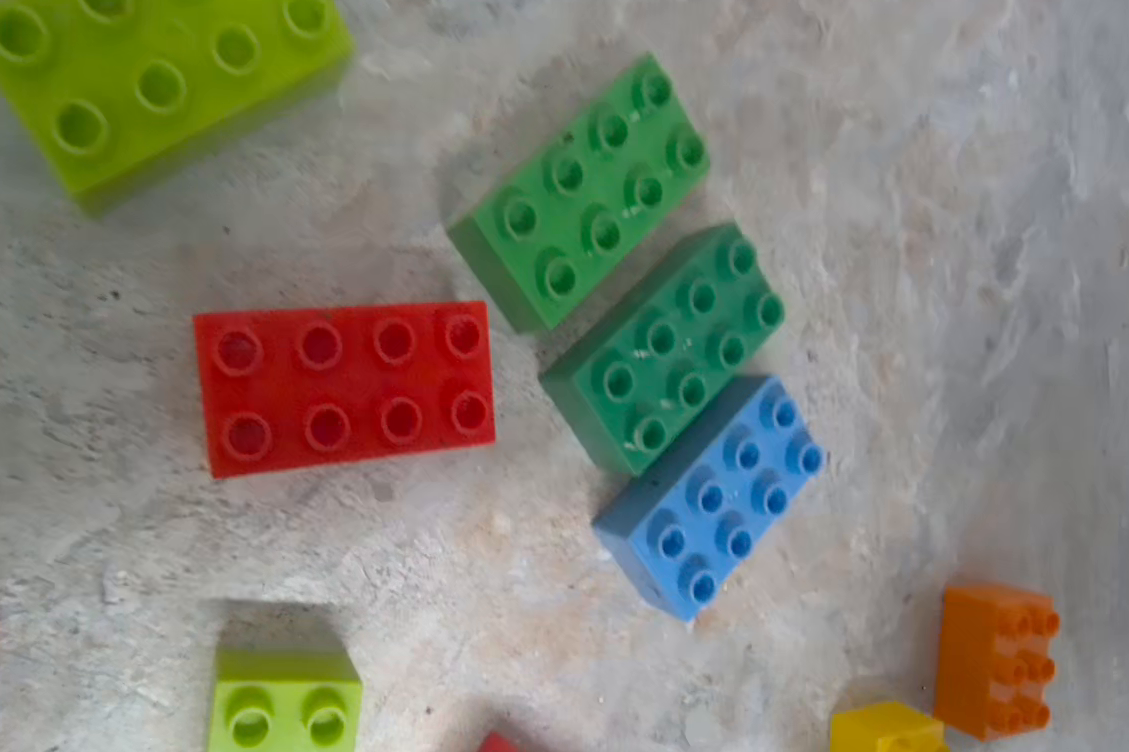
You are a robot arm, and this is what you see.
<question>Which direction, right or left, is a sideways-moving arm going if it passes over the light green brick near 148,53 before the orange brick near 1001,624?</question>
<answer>Right</answer>
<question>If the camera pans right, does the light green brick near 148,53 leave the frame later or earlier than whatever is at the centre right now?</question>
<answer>Earlier</answer>
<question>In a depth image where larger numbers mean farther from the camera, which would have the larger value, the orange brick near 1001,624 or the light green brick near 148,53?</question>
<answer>The orange brick</answer>
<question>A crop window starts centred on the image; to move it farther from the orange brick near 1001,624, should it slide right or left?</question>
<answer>Left</answer>
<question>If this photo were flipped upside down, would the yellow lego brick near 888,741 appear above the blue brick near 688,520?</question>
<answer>Yes</answer>
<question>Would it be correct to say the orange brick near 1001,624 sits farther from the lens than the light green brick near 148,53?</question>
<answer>Yes</answer>
